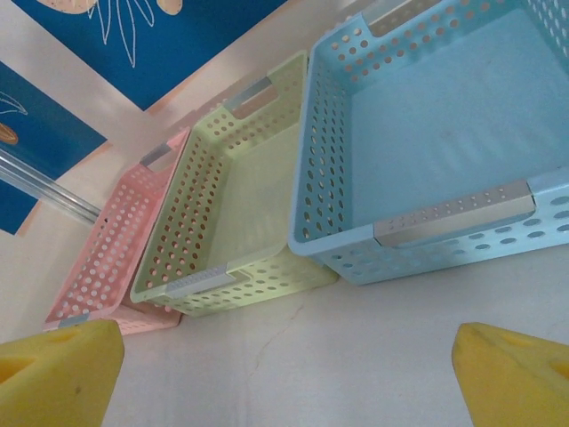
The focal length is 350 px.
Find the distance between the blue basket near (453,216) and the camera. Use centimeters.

18.2 centimeters

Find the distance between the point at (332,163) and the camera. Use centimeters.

33.8 centimeters

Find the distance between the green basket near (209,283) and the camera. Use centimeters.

29.5 centimeters

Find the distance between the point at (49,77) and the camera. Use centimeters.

57.1 centimeters

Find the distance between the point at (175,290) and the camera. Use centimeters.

31.1 centimeters

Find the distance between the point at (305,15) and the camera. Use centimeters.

43.9 centimeters

